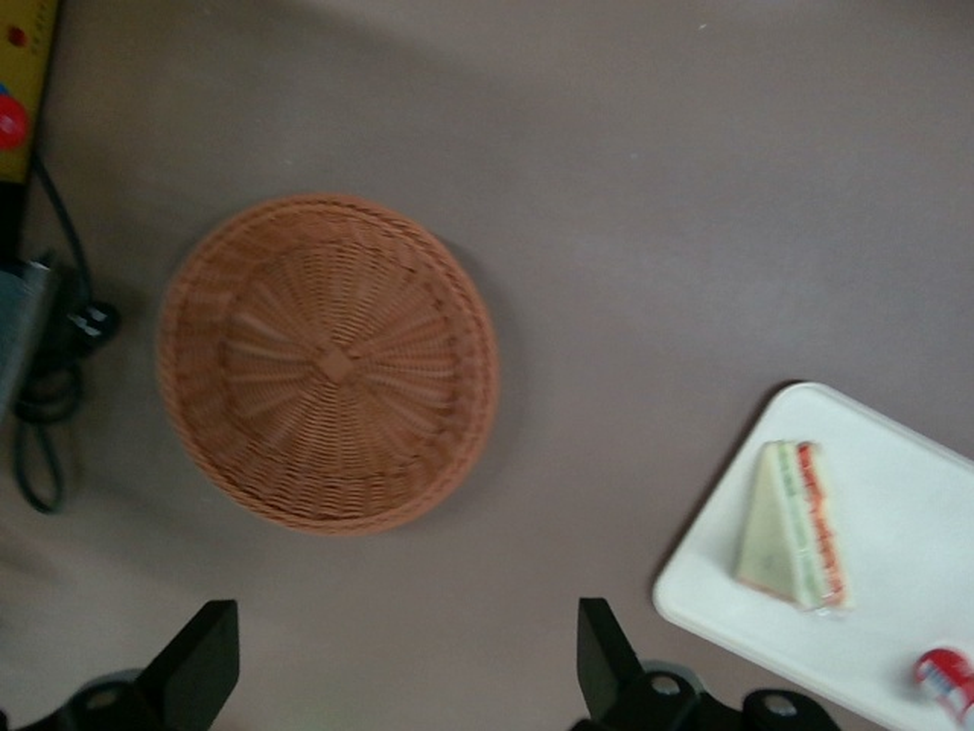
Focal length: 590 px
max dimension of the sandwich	16 cm.
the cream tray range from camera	56 cm.
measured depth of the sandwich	50 cm.
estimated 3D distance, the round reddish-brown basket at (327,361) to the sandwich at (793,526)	43 cm.
